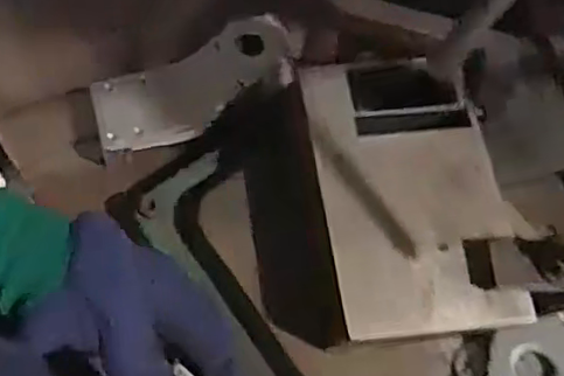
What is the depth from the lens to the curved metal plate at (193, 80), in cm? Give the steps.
Edge pixels: (96, 133), (292, 45)
Real span across the view ≈ 18.1 cm
Apparent span = sqrt((292 - 96)^2 + (133 - 45)^2) = 215 px
Focal length ≈ 700 px
Distance from the camera = focal length * real span / apparent span = 700 * 18.1 / 215 = 58.9 cm
